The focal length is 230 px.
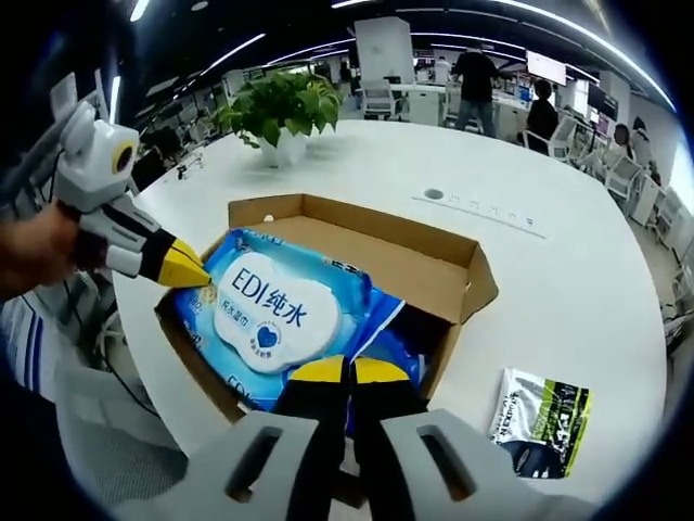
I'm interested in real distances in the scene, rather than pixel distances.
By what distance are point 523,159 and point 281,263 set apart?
82.8 centimetres

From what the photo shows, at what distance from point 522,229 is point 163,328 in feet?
1.85

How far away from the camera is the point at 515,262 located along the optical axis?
28.7cm

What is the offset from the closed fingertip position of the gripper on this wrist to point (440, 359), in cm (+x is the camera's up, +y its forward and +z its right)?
(-1.7, 1.1, 5.4)

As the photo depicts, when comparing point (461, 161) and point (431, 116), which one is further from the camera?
point (431, 116)

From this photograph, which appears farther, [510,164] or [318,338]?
[510,164]

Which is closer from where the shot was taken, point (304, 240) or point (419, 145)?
point (304, 240)

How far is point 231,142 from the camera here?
1164mm

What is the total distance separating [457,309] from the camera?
0.17 meters

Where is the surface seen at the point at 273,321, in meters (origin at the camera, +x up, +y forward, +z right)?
(-0.043, 0.142, -0.049)

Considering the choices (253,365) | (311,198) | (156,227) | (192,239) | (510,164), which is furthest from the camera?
(510,164)

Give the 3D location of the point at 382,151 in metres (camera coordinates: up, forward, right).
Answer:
(0.315, 0.628, 0.103)

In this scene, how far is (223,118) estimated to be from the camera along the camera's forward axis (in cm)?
49.5

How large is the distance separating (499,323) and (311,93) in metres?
0.63

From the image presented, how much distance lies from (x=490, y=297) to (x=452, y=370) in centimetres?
11.1

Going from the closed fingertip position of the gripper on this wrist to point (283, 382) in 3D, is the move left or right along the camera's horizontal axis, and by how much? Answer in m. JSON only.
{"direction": "left", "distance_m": 0.051}

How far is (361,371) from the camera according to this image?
0.09 metres

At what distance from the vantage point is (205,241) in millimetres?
434

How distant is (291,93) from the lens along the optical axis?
18.48 inches

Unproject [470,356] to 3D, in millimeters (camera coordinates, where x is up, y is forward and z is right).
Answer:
(-111, 210, 136)

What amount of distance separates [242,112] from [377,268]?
1.840ft

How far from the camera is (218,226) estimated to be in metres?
0.47

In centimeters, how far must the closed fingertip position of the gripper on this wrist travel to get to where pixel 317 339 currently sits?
3.0

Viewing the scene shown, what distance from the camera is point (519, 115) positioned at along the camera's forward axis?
1.69 metres

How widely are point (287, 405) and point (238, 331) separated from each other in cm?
9.8

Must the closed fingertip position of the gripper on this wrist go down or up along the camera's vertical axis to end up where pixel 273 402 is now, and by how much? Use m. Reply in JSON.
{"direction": "down", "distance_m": 0.033}

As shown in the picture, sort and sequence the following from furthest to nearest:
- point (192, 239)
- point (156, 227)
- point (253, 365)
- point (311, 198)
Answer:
point (192, 239) > point (311, 198) > point (156, 227) > point (253, 365)
